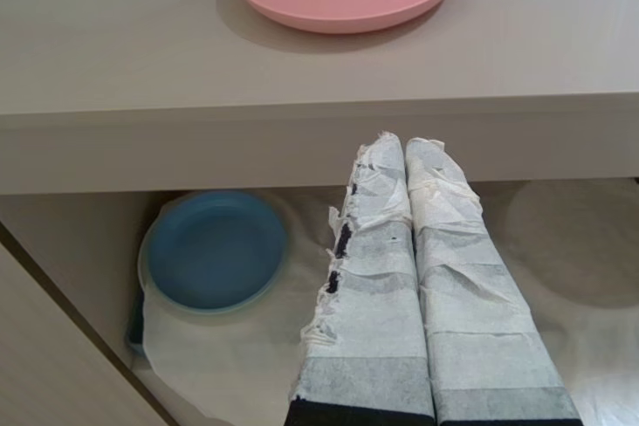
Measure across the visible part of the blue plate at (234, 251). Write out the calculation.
Actual size ~ 21.1 cm
Endpoints: (140, 251), (286, 251)
Size in the image = 286 - 140 = 146 px
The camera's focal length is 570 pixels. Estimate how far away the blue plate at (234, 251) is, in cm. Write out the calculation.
Depth = focal length * actual size / size in the image = 570 * 21.1 / 146 = 82.4 cm
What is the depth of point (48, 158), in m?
0.452
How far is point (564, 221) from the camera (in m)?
0.832
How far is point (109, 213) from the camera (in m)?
0.747
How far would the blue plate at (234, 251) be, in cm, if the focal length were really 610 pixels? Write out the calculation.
Depth = focal length * actual size / size in the image = 610 * 21.1 / 146 = 88.2 cm
